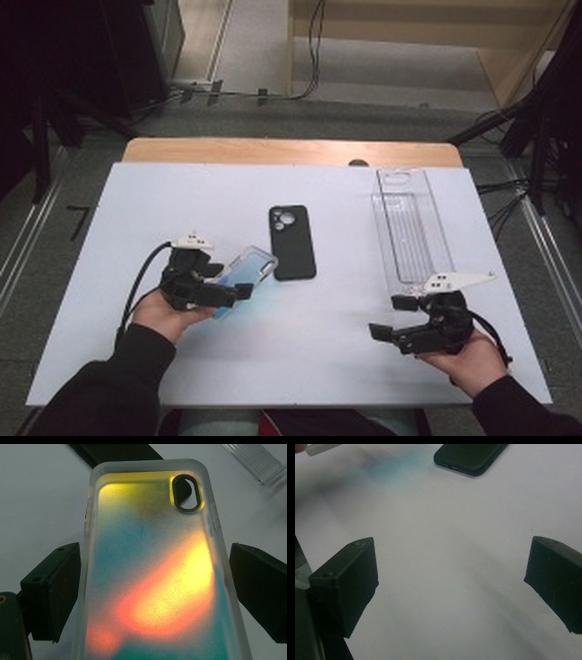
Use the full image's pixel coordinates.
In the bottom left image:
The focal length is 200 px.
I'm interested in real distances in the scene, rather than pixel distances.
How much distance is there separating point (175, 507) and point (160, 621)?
0.179 ft

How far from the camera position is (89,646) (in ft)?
0.253

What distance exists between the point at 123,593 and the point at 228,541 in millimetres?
173

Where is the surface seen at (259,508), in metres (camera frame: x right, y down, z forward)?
(0.155, -0.058, 0.266)

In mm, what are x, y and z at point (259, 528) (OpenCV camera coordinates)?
(145, -30, 249)

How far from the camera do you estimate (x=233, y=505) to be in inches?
9.80

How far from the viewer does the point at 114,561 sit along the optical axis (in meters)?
0.089

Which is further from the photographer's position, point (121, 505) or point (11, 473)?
point (11, 473)

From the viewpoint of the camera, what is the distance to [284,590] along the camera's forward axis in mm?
70

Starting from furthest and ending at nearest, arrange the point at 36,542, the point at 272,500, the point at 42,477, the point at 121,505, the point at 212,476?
1. the point at 272,500
2. the point at 212,476
3. the point at 42,477
4. the point at 36,542
5. the point at 121,505

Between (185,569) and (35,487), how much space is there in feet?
0.489

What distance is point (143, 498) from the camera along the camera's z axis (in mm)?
100

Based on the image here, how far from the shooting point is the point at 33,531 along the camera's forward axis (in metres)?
0.147

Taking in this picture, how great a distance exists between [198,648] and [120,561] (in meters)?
0.047

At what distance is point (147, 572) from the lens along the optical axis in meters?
0.086

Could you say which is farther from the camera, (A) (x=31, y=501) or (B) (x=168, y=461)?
(A) (x=31, y=501)

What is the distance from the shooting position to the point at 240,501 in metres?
0.257
